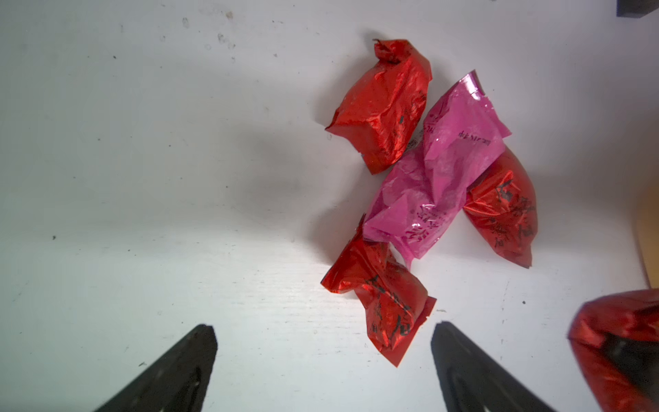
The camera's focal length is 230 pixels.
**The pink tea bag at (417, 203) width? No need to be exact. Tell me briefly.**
About 47 millimeters, judging by the image.

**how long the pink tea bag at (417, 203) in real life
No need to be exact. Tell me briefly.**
It's 114 millimeters long.

